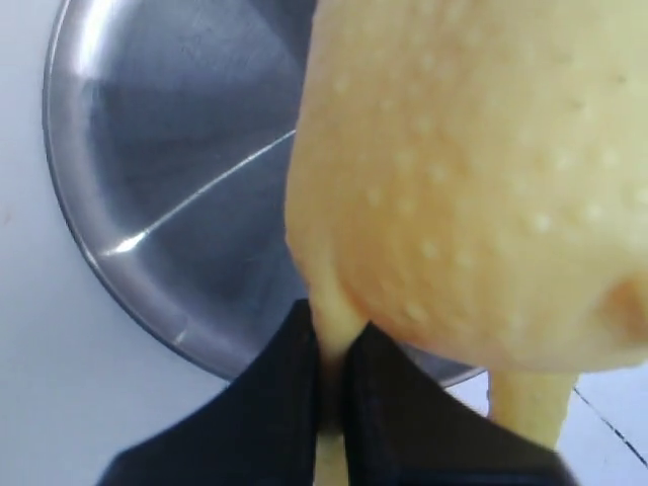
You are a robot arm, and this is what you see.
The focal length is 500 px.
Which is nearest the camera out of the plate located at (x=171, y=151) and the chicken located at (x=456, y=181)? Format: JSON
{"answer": "chicken"}
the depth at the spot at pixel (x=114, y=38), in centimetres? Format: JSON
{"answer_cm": 23.7}
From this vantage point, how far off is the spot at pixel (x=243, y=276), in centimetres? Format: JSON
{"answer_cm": 23.3}
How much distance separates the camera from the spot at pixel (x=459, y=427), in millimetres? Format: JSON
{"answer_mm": 64}
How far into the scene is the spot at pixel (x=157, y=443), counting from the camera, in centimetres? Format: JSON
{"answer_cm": 5.8}
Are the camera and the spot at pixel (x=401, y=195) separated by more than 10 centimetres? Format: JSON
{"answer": false}
